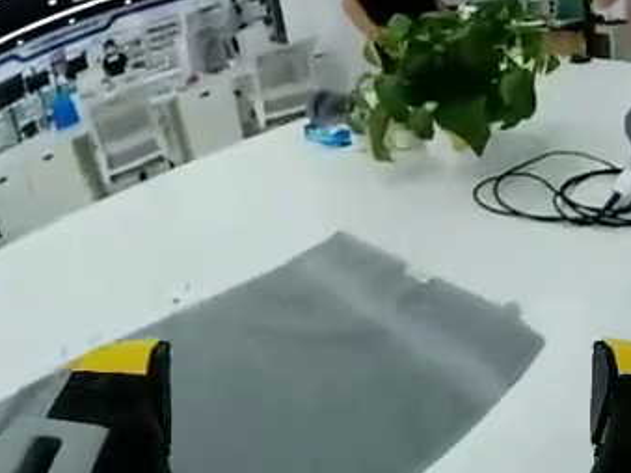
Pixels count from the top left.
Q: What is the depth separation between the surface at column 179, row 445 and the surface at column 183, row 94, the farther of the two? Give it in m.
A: 2.13
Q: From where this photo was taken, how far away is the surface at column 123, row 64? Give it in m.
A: 4.96
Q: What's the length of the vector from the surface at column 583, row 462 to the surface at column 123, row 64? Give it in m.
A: 6.22
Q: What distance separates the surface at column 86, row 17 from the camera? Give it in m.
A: 4.94
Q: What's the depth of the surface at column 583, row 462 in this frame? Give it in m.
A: 0.22
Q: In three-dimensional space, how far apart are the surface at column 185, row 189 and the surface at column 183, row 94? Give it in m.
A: 1.87
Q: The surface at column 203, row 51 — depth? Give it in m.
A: 3.10
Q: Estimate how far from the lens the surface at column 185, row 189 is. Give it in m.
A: 0.90
